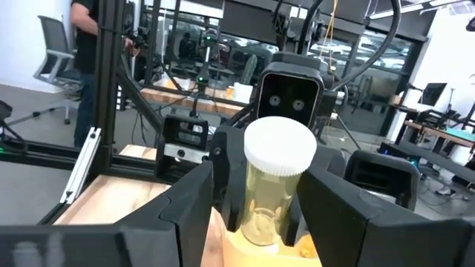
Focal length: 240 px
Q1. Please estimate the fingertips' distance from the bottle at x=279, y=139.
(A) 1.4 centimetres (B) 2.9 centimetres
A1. B

